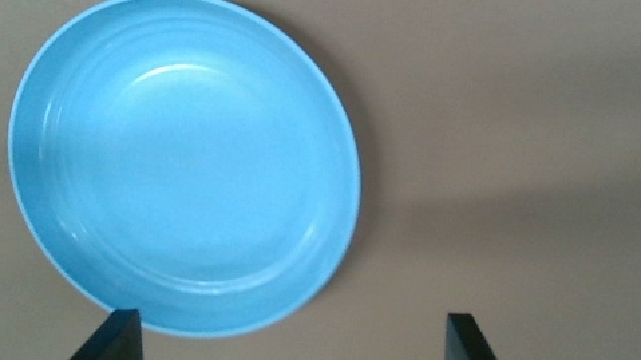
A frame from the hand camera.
Prompt: Give me the in-plane correction for aiming the gripper at the blue plate seen at 185,162.
Response: 7.3 cm to the left, 2.9 cm up

Prompt: Is the blue plate seen at 185,162 beyond where the jaws end up after a 10 cm advance along their pointing direction? Write 1 for yes and 0 for no.
Response: 1

